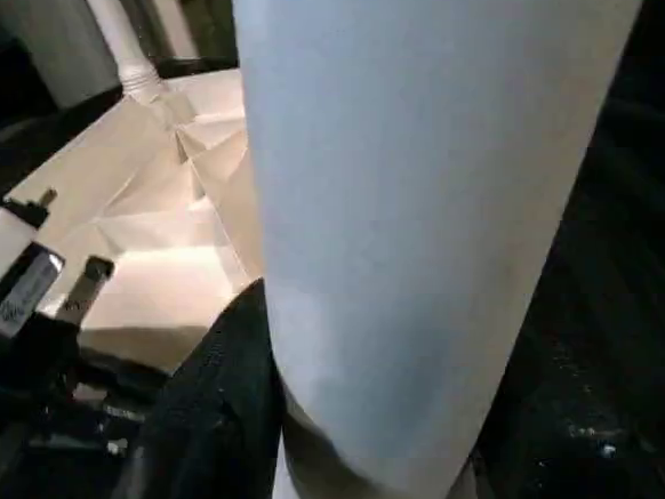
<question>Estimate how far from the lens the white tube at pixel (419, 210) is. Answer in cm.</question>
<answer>Approximately 4.6 cm.</answer>
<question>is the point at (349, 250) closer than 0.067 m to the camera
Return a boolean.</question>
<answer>True</answer>
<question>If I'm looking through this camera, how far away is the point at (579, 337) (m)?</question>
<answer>Maybe 0.250 m.</answer>
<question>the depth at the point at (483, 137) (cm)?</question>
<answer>It's roughly 4.3 cm from the lens.</answer>
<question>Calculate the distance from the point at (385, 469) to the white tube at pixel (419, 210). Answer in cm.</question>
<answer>4.6 cm</answer>
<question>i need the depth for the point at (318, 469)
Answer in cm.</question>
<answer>That's 7.5 cm.</answer>
